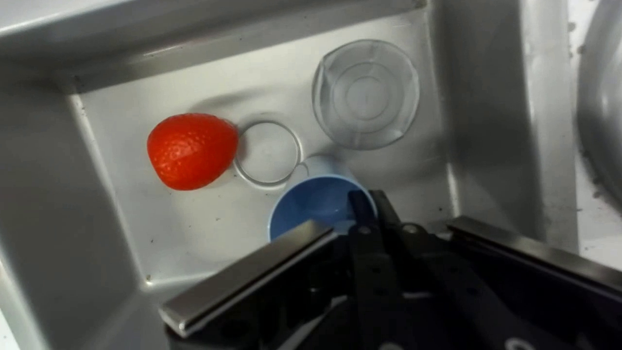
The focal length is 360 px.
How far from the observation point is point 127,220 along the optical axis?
0.749ft

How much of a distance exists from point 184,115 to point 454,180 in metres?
0.151

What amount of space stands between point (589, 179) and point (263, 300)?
0.406ft

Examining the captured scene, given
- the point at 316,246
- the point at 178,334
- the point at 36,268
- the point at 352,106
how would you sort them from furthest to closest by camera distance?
the point at 36,268
the point at 352,106
the point at 316,246
the point at 178,334

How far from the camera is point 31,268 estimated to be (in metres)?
0.171

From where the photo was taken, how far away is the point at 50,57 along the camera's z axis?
0.561ft

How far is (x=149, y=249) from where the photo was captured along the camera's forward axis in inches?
9.17

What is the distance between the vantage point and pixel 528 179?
0.446 feet

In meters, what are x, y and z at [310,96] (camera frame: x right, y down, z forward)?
(0.000, -0.043, 0.197)

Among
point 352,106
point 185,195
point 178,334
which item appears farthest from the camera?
point 185,195

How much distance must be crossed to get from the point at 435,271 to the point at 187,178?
0.426ft

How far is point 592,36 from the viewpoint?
4.64 inches

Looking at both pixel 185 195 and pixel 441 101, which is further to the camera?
pixel 185 195

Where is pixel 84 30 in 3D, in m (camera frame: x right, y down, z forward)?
(-0.093, -0.059, 0.146)

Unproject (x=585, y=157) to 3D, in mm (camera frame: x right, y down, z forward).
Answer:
(99, -7, 129)

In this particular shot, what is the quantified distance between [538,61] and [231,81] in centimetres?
14.4

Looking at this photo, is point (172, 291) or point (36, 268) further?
point (172, 291)

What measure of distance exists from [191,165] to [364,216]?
0.301ft

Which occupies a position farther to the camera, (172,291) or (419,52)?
(172,291)

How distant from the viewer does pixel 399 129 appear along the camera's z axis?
13.8cm

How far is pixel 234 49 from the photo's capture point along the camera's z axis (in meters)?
0.193

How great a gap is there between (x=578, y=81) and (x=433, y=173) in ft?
0.292

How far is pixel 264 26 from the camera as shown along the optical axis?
0.616 ft
